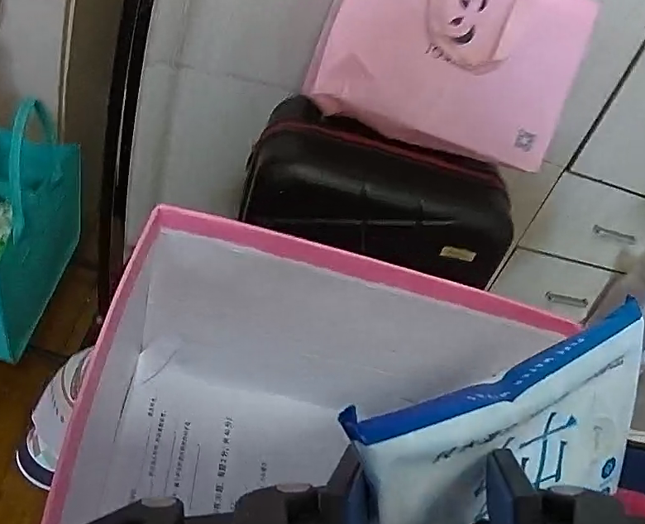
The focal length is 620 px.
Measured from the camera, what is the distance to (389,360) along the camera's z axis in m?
0.299

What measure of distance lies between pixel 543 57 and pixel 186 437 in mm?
656

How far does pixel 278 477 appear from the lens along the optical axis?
0.953 ft

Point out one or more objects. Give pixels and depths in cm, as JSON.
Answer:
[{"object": "open pink box", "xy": [288, 321], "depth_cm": 28.7}]

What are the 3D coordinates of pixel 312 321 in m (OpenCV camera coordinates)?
(-0.005, 0.028, 0.286)

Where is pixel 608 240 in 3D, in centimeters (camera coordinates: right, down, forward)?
(54.4, -5.0, 109.8)

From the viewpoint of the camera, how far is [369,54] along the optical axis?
719mm

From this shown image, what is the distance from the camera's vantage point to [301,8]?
80.9 centimetres

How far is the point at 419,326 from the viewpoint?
0.282 meters

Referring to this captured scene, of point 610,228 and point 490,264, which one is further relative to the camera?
point 610,228

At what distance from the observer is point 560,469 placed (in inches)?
6.25

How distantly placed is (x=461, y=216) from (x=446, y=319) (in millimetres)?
521

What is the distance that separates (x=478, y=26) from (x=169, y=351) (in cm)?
59.4

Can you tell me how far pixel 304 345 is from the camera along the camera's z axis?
29.6 centimetres

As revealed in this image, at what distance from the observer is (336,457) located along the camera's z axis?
308 millimetres

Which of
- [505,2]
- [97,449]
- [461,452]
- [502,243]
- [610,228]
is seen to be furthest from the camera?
[610,228]

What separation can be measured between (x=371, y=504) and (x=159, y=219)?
0.525ft

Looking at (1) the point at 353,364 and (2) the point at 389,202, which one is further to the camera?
(2) the point at 389,202
